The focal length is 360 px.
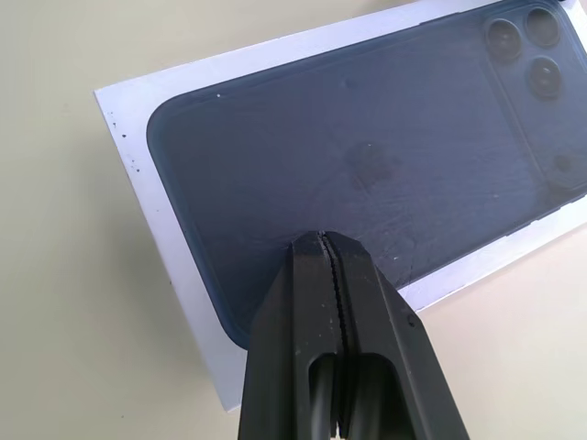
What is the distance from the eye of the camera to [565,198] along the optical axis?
125 mm

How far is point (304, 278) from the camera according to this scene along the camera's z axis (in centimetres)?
7.1

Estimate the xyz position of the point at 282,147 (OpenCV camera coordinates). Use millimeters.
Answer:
(-2, -20, 101)

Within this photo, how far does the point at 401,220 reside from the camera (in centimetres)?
10.7

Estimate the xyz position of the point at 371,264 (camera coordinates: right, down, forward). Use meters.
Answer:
(0.017, 0.009, 0.076)

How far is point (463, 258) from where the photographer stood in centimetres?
11.1

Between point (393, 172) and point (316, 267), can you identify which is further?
point (393, 172)

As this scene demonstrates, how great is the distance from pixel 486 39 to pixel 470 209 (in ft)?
0.201

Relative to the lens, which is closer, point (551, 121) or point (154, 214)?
point (154, 214)

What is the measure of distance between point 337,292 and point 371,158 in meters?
0.051

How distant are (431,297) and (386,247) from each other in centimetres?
2.1

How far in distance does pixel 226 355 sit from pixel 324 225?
1.67 inches

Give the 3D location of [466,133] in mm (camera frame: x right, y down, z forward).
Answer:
(58, -28, 117)

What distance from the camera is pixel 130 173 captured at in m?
0.092

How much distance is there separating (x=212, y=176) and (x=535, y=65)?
0.400 ft

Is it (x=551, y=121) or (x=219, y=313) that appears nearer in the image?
(x=219, y=313)

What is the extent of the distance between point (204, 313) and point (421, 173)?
75 mm

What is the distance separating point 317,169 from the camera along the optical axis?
10.2cm

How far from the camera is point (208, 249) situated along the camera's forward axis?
94mm

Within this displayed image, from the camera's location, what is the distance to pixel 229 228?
0.095 metres

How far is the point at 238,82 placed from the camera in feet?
0.335
